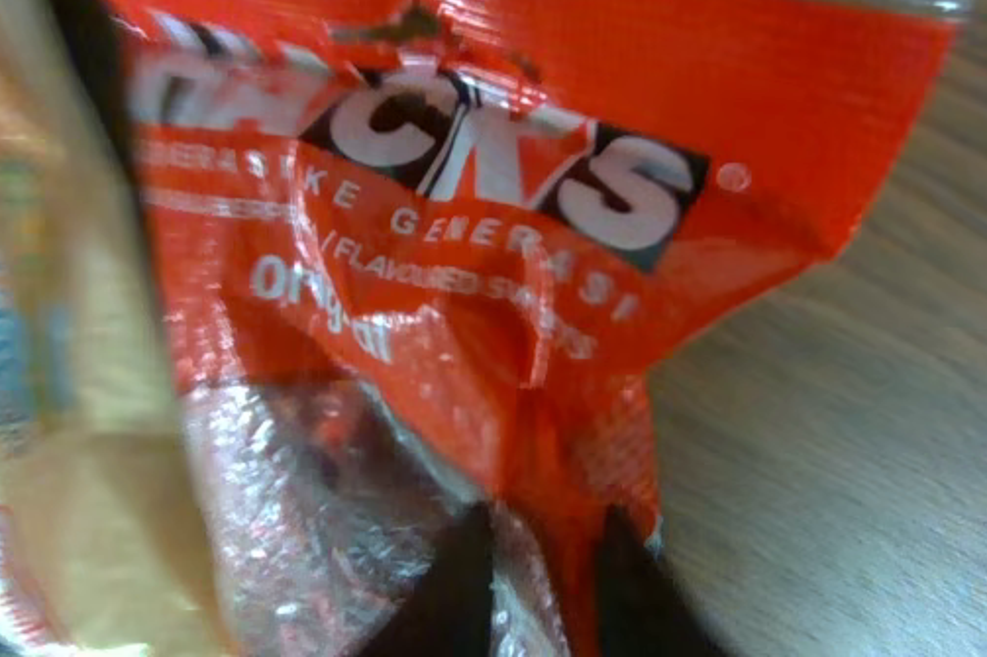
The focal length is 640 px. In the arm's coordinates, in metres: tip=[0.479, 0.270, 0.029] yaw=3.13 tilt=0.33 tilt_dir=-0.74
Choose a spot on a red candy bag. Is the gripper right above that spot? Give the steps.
Red candy bag: at (501, 155)
Going straight down, the gripper lands at: (540, 535)
Offset right in the image: about -0.011 m
Offset up in the image: about 0.055 m
Image right, in the arm's axes = (cos(yaw), sin(yaw)) = (cos(3.13), sin(3.13)) = (-1.000, 0.012)
Image up, in the arm's axes = (-sin(yaw), cos(yaw)) = (-0.012, -1.000)
Move = offset right * image right + offset up * image up = -0.011 * (-1.000, 0.012) + 0.055 * (-0.012, -1.000) = (0.010, -0.055) m
Target = tip + move = (0.479, 0.270) + (0.010, -0.055) = (0.489, 0.215) m
Distance to move = sqrt(0.010^2 + (-0.055)^2) = 0.056 m
Lined up (within 0.02 m)? 0.056 >= 0.02, so no
